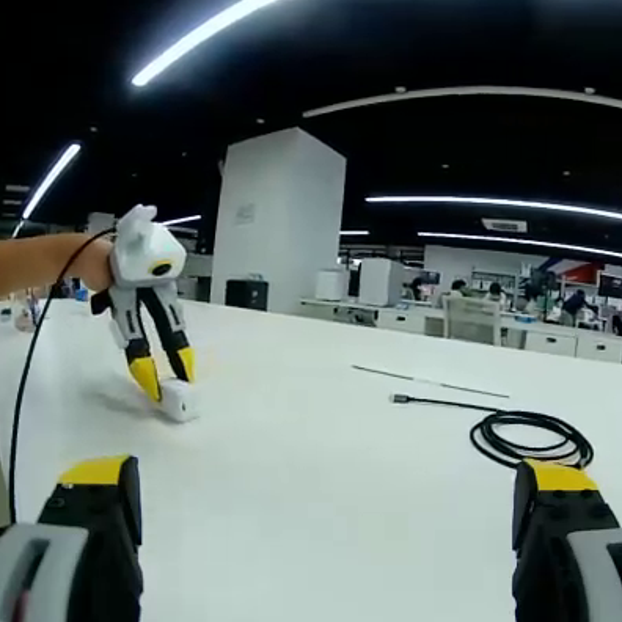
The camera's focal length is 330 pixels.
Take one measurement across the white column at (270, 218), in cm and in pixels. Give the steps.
Physical size: about 141.7 cm
Edges: (219, 213), (338, 226)
Size in the image = sqrt((338 - 219)^2 + (226 - 213)^2) = 120 px
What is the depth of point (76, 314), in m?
0.895
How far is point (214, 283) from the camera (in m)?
3.675
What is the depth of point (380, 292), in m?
2.726
